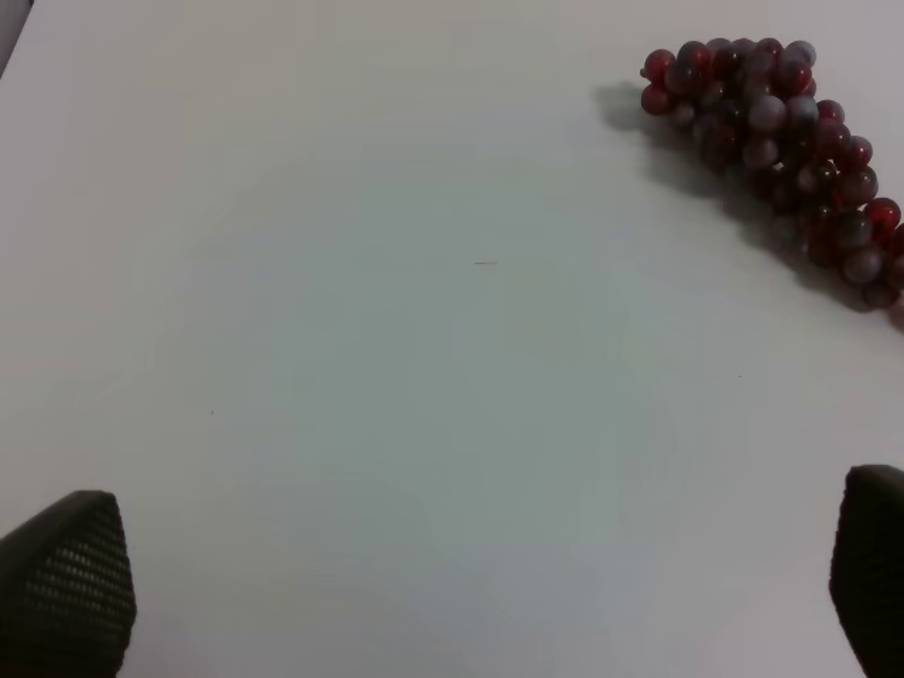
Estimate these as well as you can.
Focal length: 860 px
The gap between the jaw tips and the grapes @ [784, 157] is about 39 centimeters.
